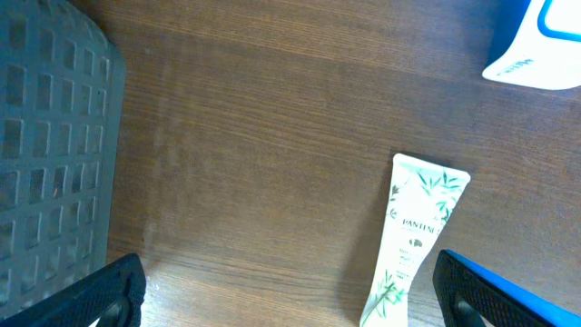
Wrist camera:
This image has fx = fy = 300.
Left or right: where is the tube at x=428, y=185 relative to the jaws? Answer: right
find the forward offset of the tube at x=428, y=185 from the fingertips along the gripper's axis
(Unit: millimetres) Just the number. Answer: 185
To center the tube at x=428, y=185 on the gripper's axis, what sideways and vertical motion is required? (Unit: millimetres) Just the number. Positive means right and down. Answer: [138, 77]
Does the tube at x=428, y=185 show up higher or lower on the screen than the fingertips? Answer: higher
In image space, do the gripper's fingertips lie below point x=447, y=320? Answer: no
